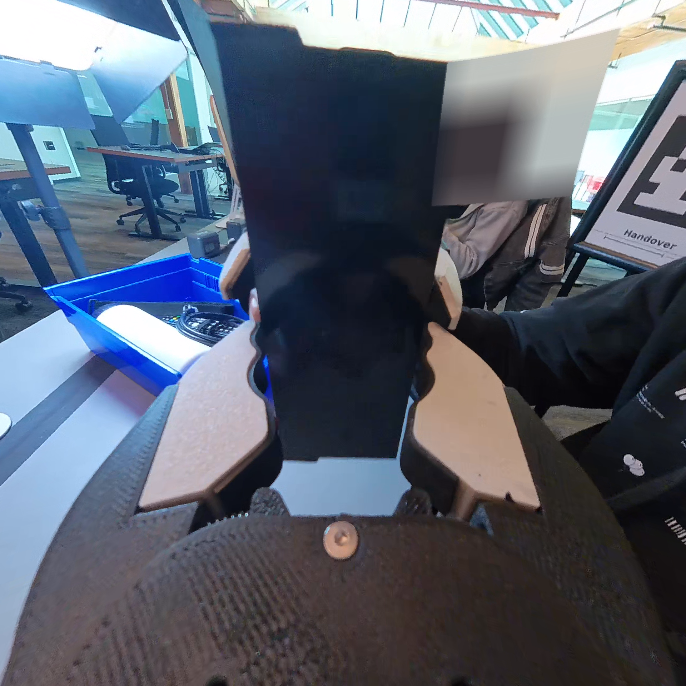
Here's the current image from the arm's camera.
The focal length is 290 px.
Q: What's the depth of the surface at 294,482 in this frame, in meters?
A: 0.304 meters
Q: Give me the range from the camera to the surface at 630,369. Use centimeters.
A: 31.6 centimeters
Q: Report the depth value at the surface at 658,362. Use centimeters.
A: 29.1 centimeters
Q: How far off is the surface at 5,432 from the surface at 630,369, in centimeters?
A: 68.8 centimeters
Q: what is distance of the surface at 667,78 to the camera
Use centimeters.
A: 48.5 centimeters
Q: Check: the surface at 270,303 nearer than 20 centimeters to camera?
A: Yes
